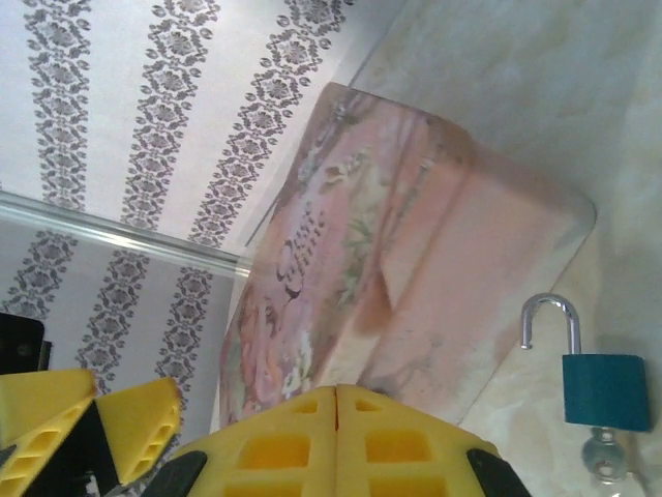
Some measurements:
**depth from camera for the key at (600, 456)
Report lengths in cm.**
The key at (600, 456) sits about 14.1 centimetres away.

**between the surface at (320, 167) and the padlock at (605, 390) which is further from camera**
The surface at (320, 167), by depth.

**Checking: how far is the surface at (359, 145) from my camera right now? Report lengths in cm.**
The depth is 19.4 centimetres.

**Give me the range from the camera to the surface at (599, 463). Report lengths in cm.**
Looks like 14.1 centimetres.

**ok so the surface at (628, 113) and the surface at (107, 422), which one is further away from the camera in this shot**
The surface at (107, 422) is farther.

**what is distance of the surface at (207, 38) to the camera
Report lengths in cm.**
Depth: 50.0 centimetres.

